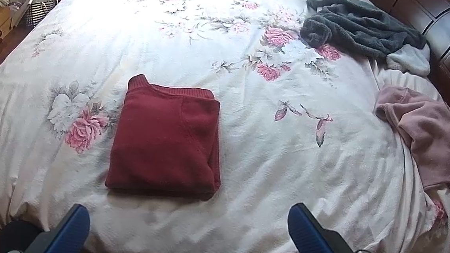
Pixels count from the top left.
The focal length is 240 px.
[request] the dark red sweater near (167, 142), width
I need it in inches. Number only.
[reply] 9.4
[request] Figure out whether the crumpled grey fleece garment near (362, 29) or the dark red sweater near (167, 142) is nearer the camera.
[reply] dark red sweater
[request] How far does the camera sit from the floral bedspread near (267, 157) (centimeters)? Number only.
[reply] 54.7
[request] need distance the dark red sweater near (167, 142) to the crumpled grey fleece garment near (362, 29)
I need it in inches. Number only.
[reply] 38.5
